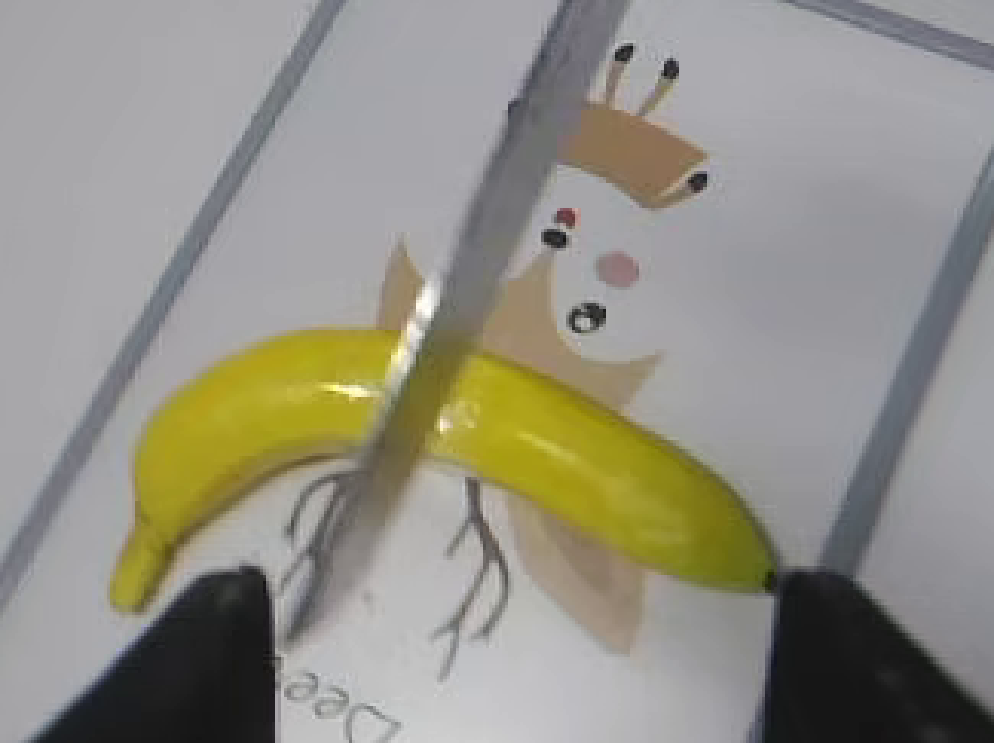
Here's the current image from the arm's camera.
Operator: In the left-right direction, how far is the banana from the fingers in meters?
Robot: 0.057 meters left.
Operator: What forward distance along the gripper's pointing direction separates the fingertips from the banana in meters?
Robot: About 0.270 meters.
